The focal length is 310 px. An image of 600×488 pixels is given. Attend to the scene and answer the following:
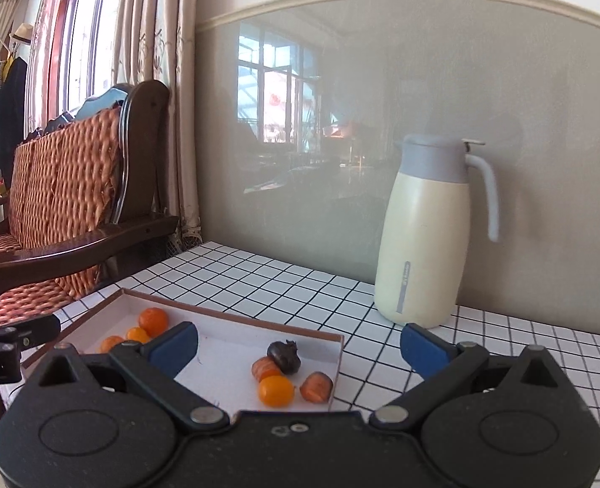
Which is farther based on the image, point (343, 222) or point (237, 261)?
point (237, 261)

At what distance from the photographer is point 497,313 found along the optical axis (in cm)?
48.6

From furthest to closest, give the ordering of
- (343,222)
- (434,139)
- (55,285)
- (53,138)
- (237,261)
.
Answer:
(53,138), (55,285), (237,261), (343,222), (434,139)

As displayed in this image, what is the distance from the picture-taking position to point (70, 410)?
0.150 feet

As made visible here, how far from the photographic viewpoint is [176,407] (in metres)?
0.056

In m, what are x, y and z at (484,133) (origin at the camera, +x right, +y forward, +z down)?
(0.302, 0.429, -0.183)

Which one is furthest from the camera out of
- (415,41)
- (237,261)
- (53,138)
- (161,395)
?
(53,138)

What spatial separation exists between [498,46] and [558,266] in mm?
390

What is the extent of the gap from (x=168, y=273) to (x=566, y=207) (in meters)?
0.742

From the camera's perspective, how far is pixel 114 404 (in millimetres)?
52

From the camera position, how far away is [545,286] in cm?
42.8

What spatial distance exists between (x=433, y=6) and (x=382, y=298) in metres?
0.515

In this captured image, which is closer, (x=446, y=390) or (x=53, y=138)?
(x=446, y=390)

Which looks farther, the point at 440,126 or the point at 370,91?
the point at 370,91

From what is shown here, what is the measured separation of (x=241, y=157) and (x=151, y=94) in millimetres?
277

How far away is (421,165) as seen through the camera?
380mm

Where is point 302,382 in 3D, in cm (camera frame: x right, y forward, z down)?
(0.3, 33.1, 15.6)

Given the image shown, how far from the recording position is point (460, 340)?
402 millimetres

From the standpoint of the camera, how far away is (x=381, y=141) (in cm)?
52.6

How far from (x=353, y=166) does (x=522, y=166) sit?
308 mm

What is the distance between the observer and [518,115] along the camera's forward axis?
0.388 metres

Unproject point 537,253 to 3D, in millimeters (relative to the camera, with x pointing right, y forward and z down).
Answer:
(409, 427, 13)

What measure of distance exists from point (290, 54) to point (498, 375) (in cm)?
64.9
